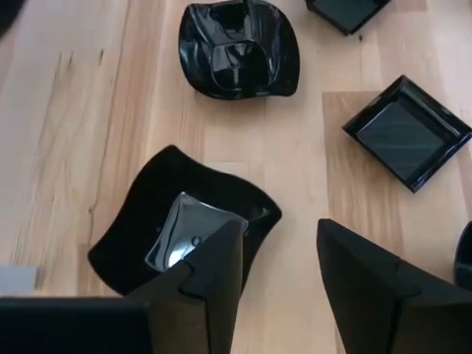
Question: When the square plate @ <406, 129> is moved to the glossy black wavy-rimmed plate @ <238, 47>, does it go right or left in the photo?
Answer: left

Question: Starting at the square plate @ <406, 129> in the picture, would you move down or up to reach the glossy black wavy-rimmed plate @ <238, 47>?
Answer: up

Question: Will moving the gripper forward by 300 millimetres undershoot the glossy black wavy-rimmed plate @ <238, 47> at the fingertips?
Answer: nope

